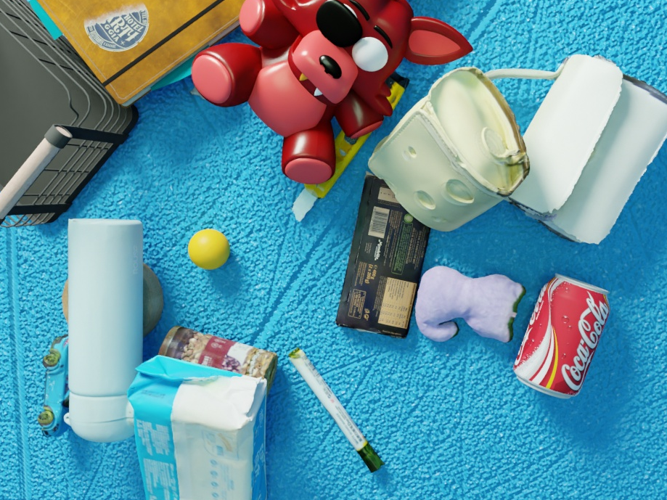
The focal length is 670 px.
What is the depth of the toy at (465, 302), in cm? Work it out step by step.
Edges: (417, 292), (524, 292)
Physical span across the line of sight ≈ 10.3 cm
Span in the image = 524 - 417 = 107 px
Distance from the camera = focal length * physical span / span in the image = 670 * 10.3 / 107 = 64.5 cm
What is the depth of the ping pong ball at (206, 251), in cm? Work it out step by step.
Edges: (187, 249), (230, 249)
Physical span across the line of sight ≈ 4.1 cm
Span in the image = 230 - 187 = 43 px
Distance from the camera = focal length * physical span / span in the image = 670 * 4.1 / 43 = 63.9 cm
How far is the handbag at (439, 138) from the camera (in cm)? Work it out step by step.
Edges: (402, 206), (507, 102)
Physical span across the line of sight ≈ 12.9 cm
Span in the image = sqrt((507 - 402)^2 + (206 - 102)^2) = 148 px
Distance from the camera = focal length * physical span / span in the image = 670 * 12.9 / 148 = 58.4 cm
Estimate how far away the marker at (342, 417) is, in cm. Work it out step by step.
Edges: (292, 350), (378, 469)
Physical span across the line of sight ≈ 14.7 cm
Span in the image = sqrt((378 - 292)^2 + (469 - 350)^2) = 147 px
Distance from the camera = focal length * physical span / span in the image = 670 * 14.7 / 147 = 67.0 cm
